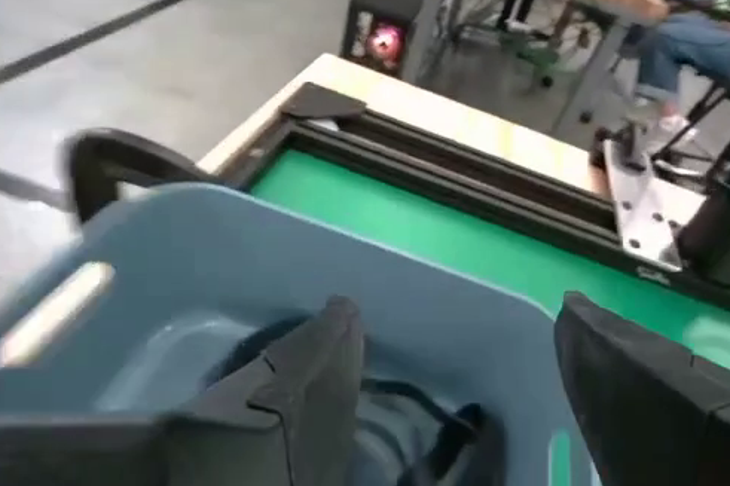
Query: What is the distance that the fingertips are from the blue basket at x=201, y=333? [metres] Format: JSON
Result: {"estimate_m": 0.175}
